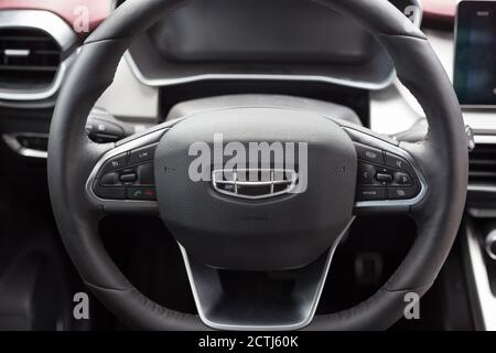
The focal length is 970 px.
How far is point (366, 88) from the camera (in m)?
1.070
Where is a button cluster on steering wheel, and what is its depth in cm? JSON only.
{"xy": [384, 175], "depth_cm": 88.5}
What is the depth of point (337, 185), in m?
0.870
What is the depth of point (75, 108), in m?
0.868
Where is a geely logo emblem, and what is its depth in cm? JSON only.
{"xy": [254, 182], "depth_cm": 85.8}
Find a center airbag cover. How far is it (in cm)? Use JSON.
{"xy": [257, 218], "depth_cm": 86.4}
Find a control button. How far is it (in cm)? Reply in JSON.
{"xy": [108, 192], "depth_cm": 90.0}
